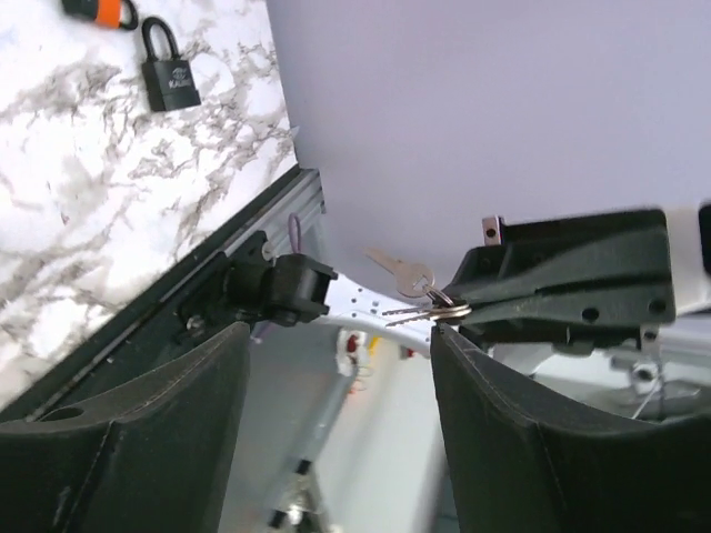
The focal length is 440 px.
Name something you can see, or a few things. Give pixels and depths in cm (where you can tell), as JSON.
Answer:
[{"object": "silver key", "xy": [402, 273]}, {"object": "padlock", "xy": [170, 72], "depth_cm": 44.1}]

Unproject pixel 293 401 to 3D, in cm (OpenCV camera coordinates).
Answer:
(-12.5, 24.9, 83.6)

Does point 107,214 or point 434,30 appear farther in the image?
point 434,30

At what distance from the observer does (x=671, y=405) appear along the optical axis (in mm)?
717

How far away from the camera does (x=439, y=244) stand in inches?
32.02

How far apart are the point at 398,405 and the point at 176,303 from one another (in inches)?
92.30

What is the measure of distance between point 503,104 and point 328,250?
1.438 ft

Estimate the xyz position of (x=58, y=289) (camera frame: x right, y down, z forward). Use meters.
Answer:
(-0.266, 0.015, 0.381)

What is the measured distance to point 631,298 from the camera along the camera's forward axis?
217 mm

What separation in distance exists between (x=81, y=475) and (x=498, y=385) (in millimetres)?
71

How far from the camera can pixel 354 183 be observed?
2.627ft

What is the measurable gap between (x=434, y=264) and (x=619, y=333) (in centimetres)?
60.8

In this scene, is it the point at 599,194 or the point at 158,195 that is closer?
the point at 158,195

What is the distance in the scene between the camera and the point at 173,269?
51.0 cm

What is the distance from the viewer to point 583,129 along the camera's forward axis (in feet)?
2.005

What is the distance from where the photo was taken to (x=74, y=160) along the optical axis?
38.2 cm

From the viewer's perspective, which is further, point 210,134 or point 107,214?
point 210,134

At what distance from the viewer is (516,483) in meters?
0.066
